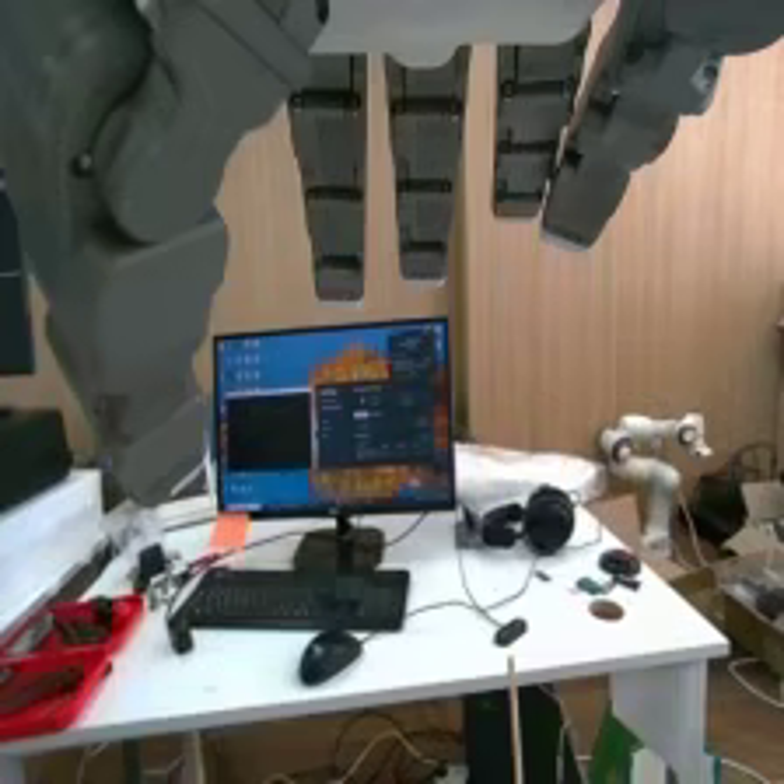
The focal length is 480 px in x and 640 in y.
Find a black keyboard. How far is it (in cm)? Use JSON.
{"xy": [225, 596], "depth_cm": 93.8}
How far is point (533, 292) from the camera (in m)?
2.56
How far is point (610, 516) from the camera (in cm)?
206.2
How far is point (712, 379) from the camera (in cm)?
277.9
